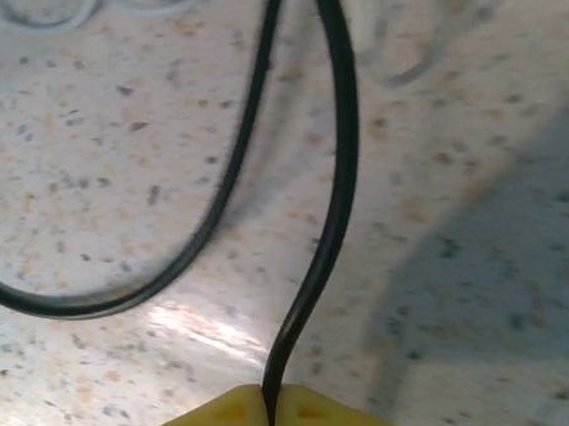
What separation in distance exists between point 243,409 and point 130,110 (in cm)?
6.2

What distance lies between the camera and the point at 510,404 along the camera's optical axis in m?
0.091

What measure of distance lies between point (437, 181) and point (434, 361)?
3.3 cm

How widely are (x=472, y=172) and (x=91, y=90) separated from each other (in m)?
0.076

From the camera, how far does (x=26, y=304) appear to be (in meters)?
0.117

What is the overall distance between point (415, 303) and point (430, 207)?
0.018m

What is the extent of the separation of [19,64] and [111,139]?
0.090 ft

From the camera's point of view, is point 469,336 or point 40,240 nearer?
point 469,336

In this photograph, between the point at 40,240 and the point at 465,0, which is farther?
the point at 40,240

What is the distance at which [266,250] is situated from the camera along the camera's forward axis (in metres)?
0.099

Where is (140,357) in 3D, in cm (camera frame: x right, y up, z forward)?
(-3.2, -3.3, 11.1)

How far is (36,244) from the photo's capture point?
114mm

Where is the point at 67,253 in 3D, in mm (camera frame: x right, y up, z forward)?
(-49, -9, 112)

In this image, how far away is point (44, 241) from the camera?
11.3cm

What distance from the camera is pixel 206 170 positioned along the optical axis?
10.0 cm

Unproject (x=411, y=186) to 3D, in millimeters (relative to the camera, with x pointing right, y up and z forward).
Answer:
(22, 5, 90)

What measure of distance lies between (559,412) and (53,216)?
0.358 feet

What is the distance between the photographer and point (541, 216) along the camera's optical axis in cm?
8.5

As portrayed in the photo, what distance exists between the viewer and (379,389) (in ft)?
0.319

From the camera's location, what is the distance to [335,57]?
86 mm
